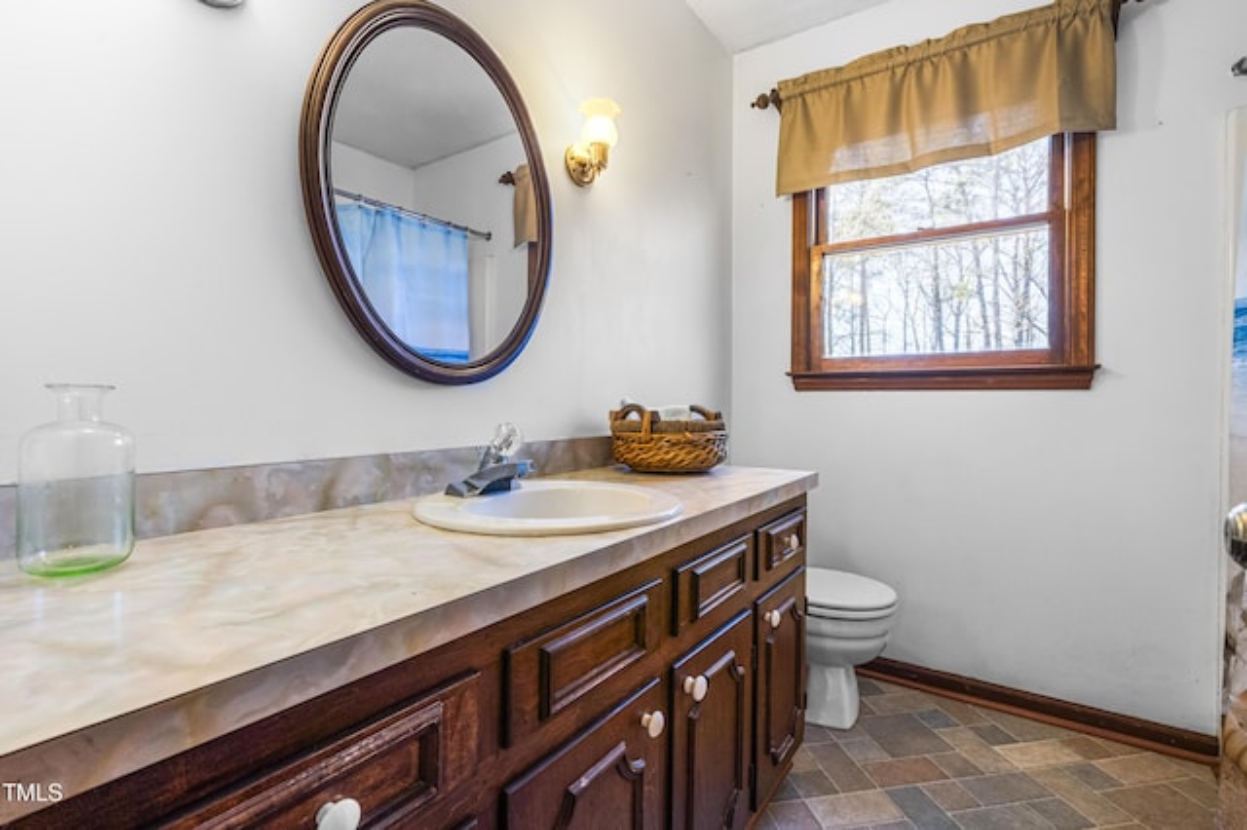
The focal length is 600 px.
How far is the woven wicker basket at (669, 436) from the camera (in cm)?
164.6
